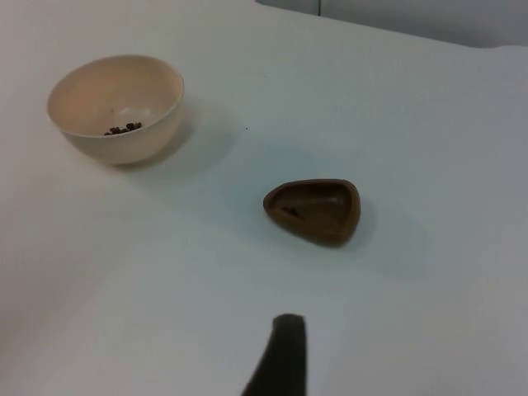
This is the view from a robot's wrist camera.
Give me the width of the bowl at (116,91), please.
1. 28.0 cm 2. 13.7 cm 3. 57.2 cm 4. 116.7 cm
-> 2
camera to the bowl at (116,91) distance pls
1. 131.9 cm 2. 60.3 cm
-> 2
